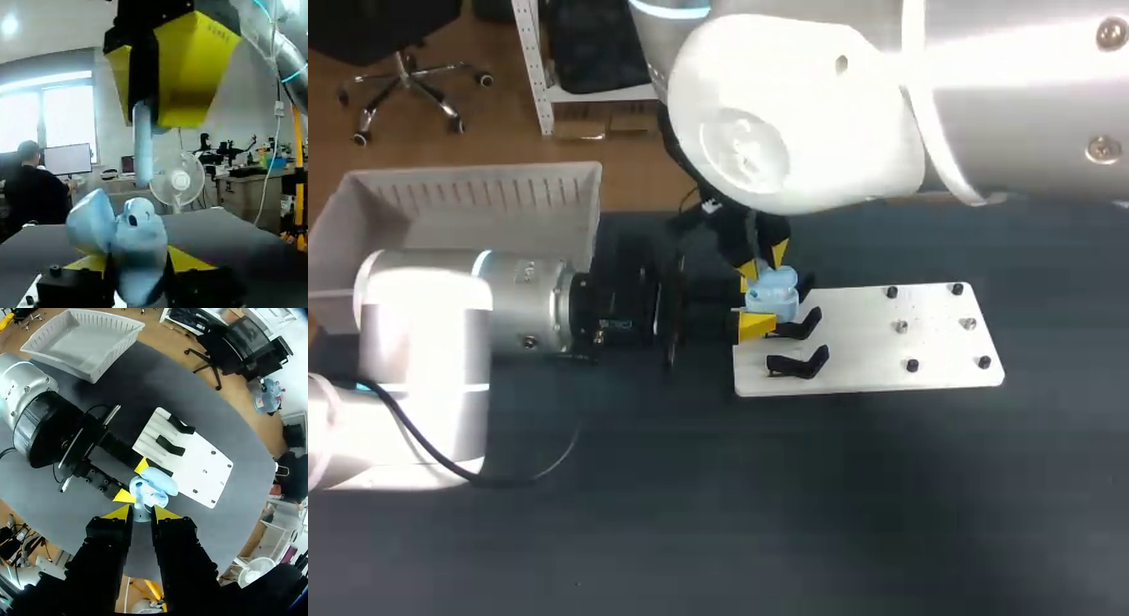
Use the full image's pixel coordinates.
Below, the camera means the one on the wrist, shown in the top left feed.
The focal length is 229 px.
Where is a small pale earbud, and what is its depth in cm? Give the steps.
Position in the image: (141, 144)
Endpoints: (142, 100), (144, 186)
Size in the image = √((144 - 142)² + (186 - 100)²) = 86 px
Real size ≈ 3.4 cm
Depth = focal length × real size / size in the image = 229 × 3.4 / 86 = 9.1 cm
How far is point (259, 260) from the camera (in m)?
0.337
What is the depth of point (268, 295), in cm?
23.5
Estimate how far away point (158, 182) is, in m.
1.265
